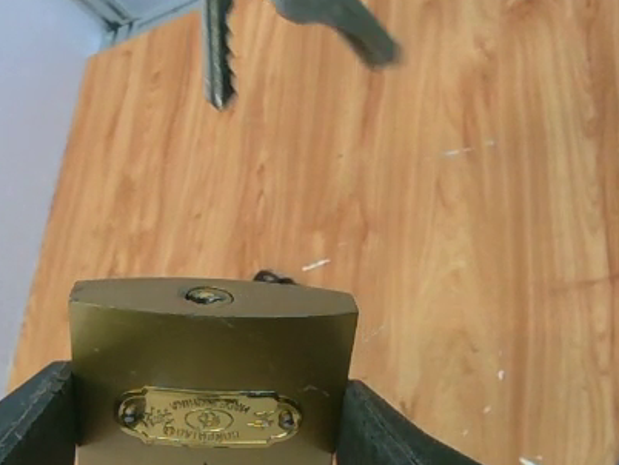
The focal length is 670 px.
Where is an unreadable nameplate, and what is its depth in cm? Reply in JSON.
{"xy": [167, 416], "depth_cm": 13.1}
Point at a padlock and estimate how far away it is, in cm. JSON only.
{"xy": [208, 357], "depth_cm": 12.7}
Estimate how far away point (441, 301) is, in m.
0.504
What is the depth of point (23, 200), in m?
0.848
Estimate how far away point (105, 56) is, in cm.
93.0
